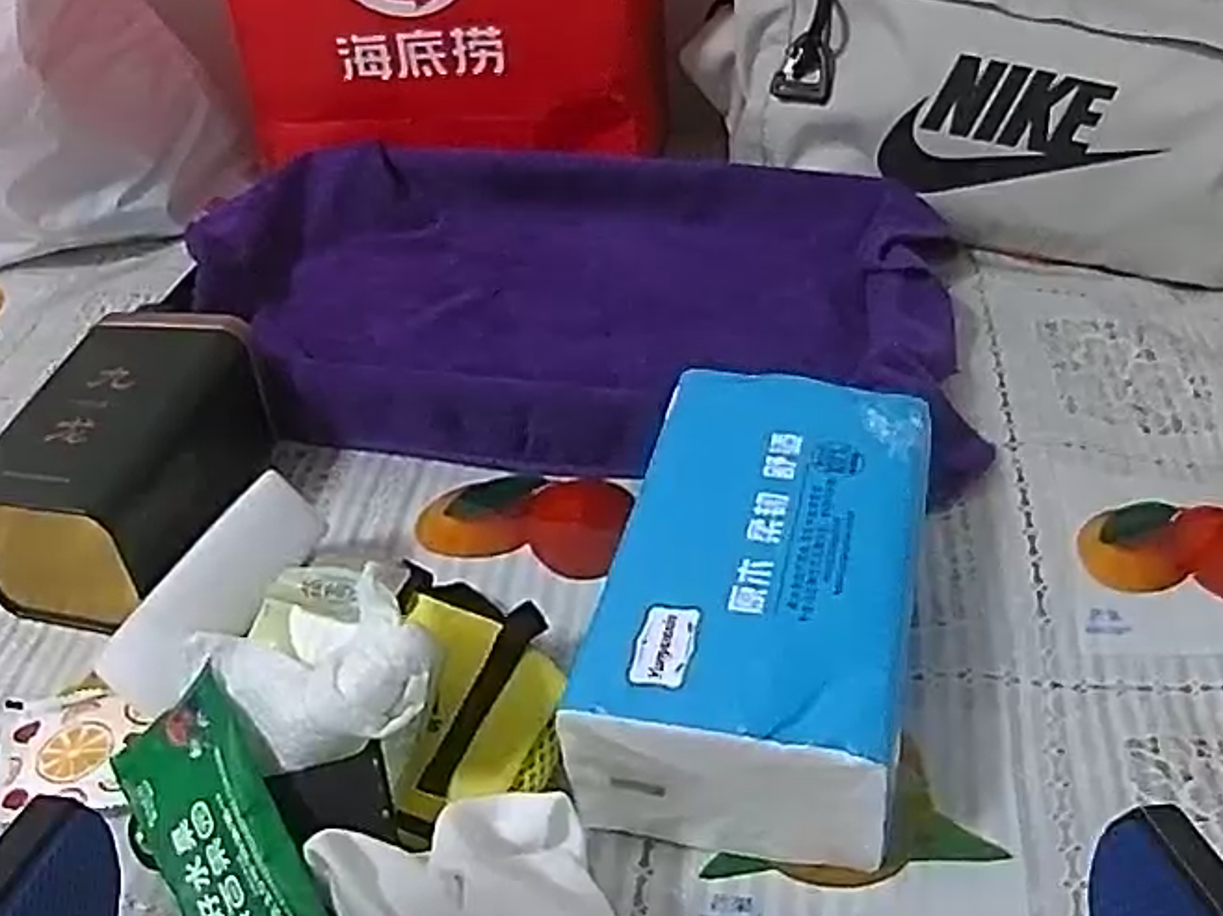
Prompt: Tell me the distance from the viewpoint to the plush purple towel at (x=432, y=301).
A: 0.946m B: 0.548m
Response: B

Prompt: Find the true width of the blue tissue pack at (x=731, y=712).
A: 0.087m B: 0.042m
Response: A

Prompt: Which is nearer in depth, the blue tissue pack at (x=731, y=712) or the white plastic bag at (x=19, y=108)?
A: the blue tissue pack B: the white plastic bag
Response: A

